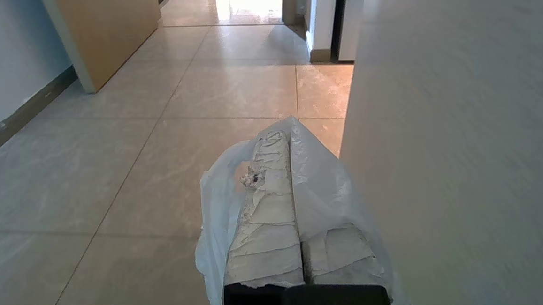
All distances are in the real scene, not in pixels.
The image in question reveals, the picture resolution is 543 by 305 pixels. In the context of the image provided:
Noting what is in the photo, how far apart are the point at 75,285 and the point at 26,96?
1.027 meters

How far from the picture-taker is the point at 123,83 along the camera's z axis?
158.8 centimetres

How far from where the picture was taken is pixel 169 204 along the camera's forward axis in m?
0.950

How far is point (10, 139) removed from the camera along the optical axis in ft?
4.013

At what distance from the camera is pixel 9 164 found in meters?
1.106

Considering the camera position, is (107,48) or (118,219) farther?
(107,48)

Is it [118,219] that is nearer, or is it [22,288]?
[22,288]

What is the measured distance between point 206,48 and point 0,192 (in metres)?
1.334

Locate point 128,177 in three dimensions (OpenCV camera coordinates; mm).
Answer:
(-508, 88, 1050)

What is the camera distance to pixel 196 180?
1034 millimetres

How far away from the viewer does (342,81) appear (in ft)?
5.142

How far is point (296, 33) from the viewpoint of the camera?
6.911ft

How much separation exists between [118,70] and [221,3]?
4.594 feet

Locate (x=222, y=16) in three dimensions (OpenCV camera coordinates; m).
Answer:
(-0.393, -1.078, 2.409)

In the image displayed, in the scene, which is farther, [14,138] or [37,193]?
[14,138]

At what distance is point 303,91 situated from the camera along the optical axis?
1496 mm

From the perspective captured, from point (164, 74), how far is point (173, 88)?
0.187 metres

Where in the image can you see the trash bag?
(321,191)
